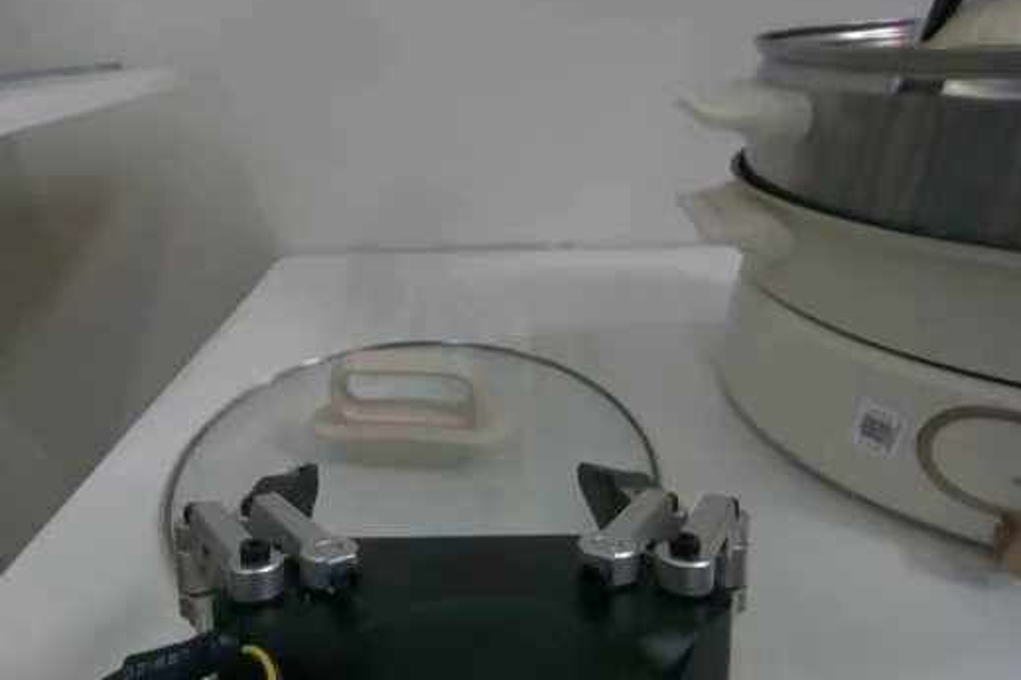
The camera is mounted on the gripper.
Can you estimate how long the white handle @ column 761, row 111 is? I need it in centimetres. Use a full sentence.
Measured along its longest side, the white handle @ column 761, row 111 is about 6.6cm.
